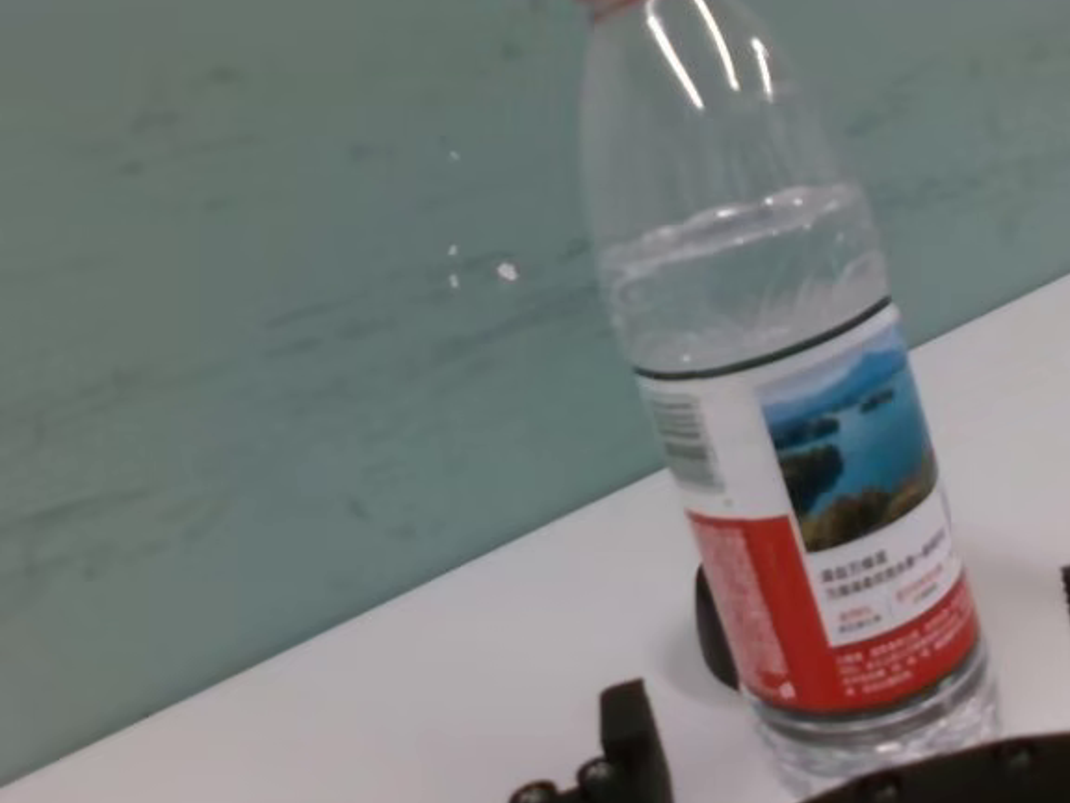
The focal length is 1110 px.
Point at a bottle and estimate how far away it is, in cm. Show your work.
Location: (740, 261)
Opposite edges: (647, 402), (900, 335)
Size in pixels = √((900 − 647)² + (402 − 335)²) = 262 px
Actual size ≈ 5.8 cm
Distance = focal length × actual size / size in pixels = 1110 × 5.8 / 262 = 24.6 cm
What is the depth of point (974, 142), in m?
0.623
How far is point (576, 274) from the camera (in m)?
0.542
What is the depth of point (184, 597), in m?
0.492
